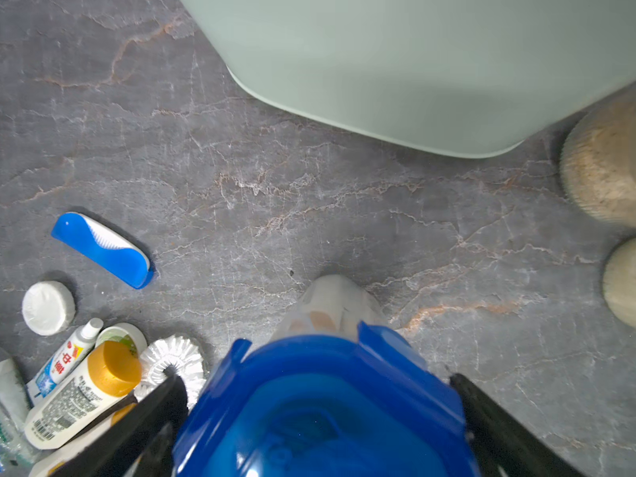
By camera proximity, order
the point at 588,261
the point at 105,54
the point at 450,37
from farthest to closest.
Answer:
the point at 105,54, the point at 588,261, the point at 450,37

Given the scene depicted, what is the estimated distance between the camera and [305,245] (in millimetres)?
219

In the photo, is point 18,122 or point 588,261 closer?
point 588,261

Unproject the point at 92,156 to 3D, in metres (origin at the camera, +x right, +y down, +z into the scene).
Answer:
(-0.203, -0.068, 0.236)

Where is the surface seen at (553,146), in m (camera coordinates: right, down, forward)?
(0.172, -0.063, 0.196)

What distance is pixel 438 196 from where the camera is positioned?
20.6 centimetres

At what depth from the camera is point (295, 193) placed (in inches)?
8.58

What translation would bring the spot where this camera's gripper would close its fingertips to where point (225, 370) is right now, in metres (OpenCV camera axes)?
(-0.028, -0.013, -0.014)

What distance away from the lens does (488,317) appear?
0.676 feet

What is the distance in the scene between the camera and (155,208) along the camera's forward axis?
23.2 centimetres

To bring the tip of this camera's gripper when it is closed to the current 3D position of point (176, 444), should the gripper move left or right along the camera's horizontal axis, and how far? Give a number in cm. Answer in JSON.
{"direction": "left", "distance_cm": 3.9}

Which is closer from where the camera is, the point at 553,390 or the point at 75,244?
the point at 553,390

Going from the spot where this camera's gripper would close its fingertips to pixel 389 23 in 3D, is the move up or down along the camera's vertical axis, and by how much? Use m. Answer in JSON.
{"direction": "up", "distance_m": 0.120}

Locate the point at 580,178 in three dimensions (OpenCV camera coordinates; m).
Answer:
(0.171, -0.037, 0.175)

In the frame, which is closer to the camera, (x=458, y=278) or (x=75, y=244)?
(x=458, y=278)

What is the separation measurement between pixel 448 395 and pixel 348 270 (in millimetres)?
138

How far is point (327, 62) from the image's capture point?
127mm

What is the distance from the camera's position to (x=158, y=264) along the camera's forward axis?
0.233 metres

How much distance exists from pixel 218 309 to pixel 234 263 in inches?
1.57

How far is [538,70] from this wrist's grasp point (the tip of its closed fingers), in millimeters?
133

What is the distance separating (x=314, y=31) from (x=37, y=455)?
1.274 feet

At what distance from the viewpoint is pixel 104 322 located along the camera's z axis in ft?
0.792

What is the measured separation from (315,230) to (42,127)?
0.266 m

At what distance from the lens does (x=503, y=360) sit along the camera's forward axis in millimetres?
206

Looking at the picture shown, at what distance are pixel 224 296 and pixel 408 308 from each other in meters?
0.153

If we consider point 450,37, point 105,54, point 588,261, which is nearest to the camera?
point 450,37

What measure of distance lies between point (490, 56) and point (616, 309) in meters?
0.206
